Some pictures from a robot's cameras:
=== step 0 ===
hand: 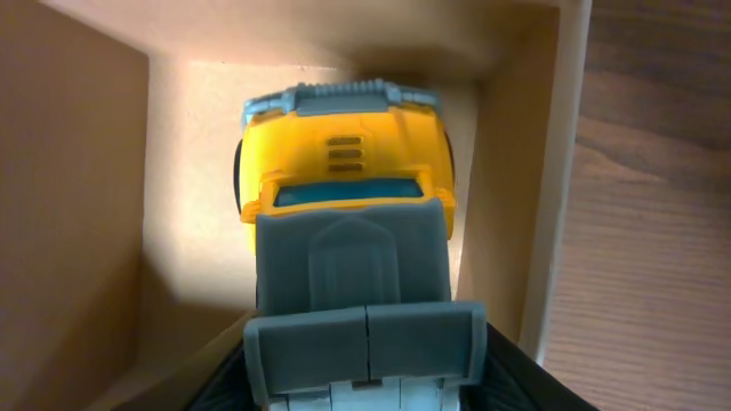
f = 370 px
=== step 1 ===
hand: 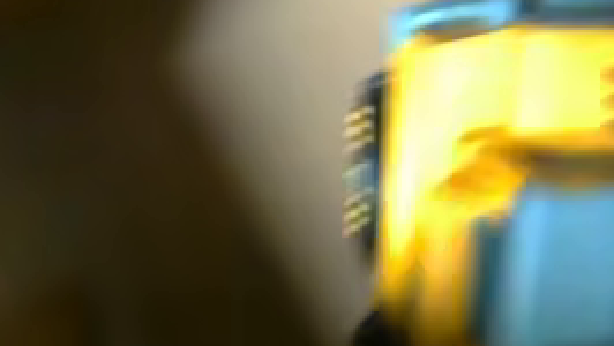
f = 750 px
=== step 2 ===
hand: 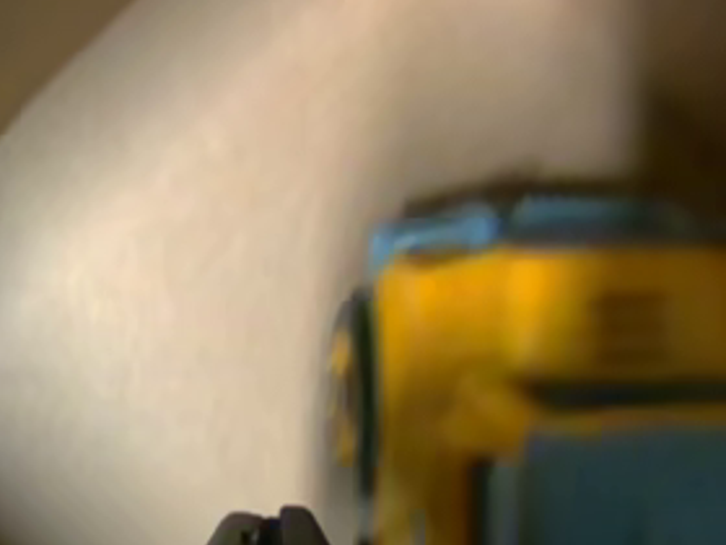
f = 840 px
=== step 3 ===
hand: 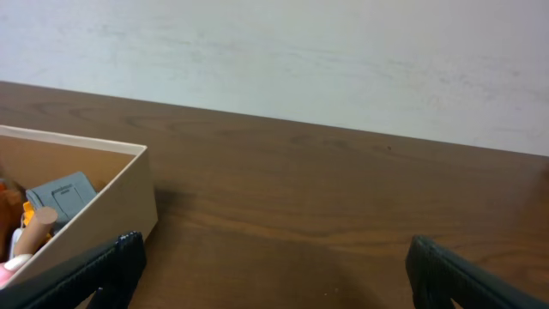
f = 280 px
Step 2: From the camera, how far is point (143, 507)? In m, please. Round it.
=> 0.15
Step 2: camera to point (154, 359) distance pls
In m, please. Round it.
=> 0.15
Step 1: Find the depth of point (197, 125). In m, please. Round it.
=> 0.14
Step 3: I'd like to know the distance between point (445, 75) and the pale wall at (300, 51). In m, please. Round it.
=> 0.29
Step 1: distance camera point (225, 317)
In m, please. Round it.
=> 0.15
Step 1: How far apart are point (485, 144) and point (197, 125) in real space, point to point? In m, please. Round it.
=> 0.06
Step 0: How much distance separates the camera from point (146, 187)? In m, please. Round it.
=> 0.21
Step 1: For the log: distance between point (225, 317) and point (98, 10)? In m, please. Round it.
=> 0.06
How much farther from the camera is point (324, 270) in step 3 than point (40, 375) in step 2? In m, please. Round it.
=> 0.15
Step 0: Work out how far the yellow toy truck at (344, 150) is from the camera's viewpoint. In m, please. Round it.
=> 0.09
